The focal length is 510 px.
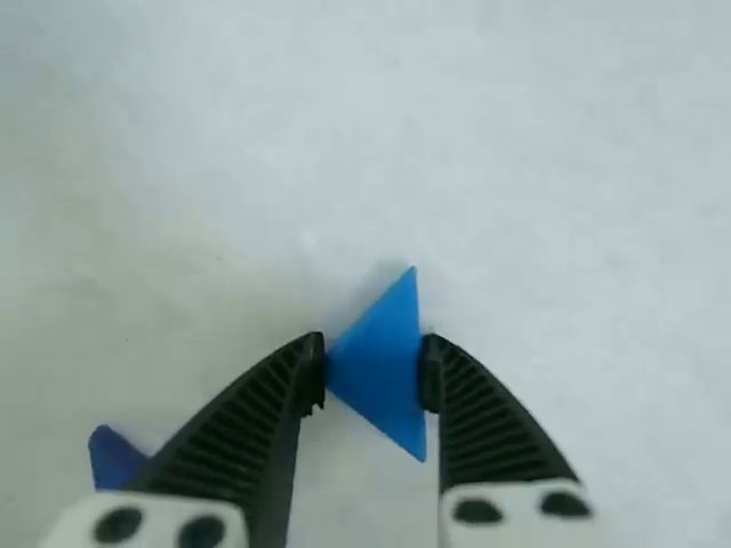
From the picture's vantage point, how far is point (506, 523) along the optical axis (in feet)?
0.238

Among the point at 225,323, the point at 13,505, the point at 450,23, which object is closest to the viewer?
the point at 450,23

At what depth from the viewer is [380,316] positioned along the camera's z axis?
11.6 centimetres

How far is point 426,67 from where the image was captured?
0.101m

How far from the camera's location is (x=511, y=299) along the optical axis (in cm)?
11.4

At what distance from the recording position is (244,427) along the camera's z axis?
0.306ft

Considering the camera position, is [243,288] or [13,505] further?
[13,505]

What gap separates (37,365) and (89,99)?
0.068 meters

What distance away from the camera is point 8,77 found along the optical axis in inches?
4.25

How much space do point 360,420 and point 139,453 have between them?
0.060 m

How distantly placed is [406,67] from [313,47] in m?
0.019

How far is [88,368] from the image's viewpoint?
0.420 ft

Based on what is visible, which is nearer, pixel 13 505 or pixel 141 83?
pixel 141 83

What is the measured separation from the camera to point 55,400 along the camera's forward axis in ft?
0.434

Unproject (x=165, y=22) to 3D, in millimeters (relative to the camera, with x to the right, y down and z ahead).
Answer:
(-43, -51, 104)

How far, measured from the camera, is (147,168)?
113 millimetres

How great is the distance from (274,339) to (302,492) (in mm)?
45

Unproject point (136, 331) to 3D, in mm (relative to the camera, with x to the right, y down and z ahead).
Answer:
(-58, 14, 123)

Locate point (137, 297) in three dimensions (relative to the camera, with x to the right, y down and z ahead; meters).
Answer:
(-0.057, 0.005, 0.121)

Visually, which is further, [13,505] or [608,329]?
[13,505]

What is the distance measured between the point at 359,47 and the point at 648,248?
7.3 centimetres

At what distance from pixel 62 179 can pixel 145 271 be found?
2.7 centimetres

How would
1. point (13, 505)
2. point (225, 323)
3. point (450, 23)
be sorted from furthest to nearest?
point (13, 505)
point (225, 323)
point (450, 23)
